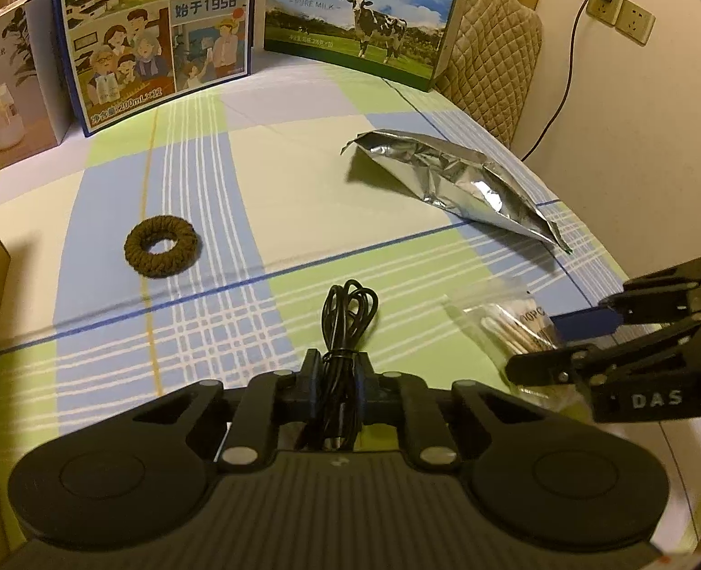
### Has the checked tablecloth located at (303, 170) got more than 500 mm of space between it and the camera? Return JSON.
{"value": false}

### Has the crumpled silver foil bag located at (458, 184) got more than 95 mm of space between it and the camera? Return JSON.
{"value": true}

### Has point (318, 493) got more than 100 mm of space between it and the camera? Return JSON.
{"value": false}

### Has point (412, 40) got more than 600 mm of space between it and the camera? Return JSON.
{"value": false}

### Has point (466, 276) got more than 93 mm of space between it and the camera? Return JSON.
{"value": true}

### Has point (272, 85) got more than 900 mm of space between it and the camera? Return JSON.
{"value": false}

